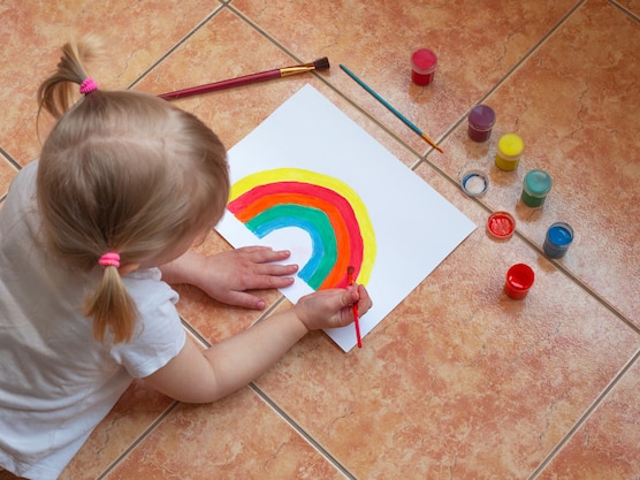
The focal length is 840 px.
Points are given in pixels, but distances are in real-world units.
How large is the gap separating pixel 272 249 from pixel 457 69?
1.38ft

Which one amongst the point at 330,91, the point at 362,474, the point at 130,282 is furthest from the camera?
the point at 330,91

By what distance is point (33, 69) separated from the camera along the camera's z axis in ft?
4.50

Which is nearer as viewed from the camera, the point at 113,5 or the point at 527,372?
the point at 527,372

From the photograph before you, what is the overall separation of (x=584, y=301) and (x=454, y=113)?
35 centimetres

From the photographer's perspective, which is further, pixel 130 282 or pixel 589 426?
pixel 589 426

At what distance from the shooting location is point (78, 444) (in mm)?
1112

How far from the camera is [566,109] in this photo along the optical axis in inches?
51.5

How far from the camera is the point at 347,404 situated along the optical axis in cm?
115

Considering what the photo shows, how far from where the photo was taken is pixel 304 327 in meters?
1.16

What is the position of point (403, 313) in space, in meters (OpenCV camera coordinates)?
(0.12, 0.10, 1.20)

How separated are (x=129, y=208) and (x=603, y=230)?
29.0 inches

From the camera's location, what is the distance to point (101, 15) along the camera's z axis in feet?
4.60

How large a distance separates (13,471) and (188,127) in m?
0.53

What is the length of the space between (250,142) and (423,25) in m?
0.35

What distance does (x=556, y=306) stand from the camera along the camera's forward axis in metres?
1.20

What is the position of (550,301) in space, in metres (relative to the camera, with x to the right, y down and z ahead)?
(0.33, 0.09, 1.20)

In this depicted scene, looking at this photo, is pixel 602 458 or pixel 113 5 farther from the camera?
pixel 113 5

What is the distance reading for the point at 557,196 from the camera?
126cm

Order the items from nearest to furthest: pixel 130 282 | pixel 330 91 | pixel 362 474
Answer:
pixel 130 282 < pixel 362 474 < pixel 330 91

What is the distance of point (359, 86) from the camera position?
1.34 metres

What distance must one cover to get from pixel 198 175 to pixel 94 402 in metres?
0.40

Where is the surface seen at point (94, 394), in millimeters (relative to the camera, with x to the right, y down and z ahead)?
(-286, 196, 1068)
